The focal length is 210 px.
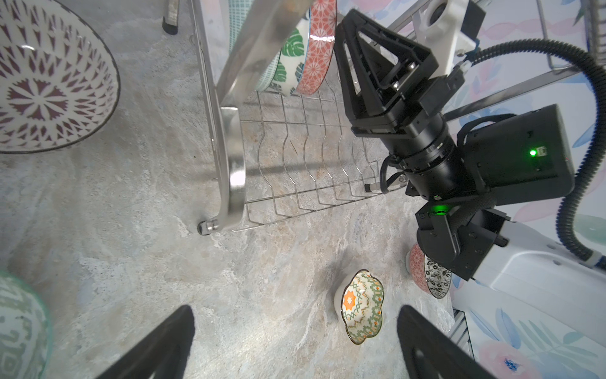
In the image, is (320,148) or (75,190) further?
(320,148)

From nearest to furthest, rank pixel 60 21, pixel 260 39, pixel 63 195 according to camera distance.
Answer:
1. pixel 260 39
2. pixel 60 21
3. pixel 63 195

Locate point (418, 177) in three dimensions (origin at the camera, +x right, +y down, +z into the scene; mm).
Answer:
(130, -17, 229)

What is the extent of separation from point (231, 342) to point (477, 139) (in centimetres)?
32.5

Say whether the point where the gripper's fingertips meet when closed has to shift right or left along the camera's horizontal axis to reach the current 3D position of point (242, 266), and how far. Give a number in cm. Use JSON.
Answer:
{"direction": "left", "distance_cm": 6.9}

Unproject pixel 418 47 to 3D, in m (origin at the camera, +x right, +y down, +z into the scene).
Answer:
(0.102, -0.116, 0.180)

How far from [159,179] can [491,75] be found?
701 millimetres

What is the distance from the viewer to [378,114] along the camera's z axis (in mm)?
193

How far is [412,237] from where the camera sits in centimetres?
50.2

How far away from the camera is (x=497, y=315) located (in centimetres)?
54.5

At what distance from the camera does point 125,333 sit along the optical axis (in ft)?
0.653

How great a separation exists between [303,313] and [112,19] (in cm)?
40.0

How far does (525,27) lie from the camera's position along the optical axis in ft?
1.459

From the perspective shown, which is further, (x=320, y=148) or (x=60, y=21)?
(x=320, y=148)

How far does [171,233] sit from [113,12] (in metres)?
0.228

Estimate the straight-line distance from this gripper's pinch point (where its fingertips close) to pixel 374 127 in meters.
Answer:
0.182

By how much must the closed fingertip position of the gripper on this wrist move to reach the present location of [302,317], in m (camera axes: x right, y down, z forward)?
(0.006, 0.116, 0.213)

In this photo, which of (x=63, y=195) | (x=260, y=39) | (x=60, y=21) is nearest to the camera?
(x=260, y=39)

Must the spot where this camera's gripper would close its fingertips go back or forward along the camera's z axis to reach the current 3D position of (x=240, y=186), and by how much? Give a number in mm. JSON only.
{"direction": "forward", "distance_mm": 38}

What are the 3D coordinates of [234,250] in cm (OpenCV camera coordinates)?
(-8.0, 6.6, 26.5)

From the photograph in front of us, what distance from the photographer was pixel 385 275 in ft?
1.398

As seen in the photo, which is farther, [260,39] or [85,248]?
[85,248]

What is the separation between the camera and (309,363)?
11.99 inches

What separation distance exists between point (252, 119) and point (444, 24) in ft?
0.750

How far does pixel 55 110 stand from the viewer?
0.600 ft

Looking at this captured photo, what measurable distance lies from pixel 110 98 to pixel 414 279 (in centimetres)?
52.3

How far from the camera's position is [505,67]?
0.474m
